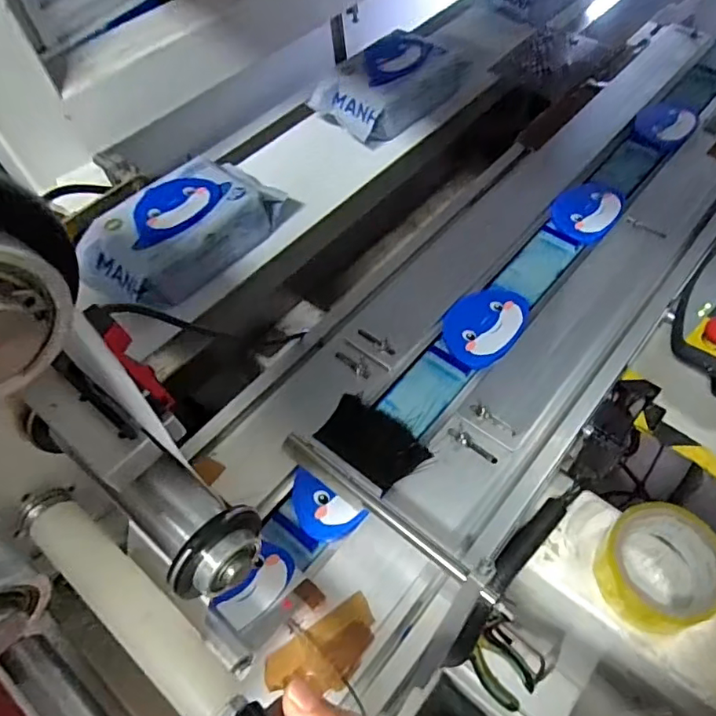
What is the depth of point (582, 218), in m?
0.614
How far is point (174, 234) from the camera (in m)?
0.589
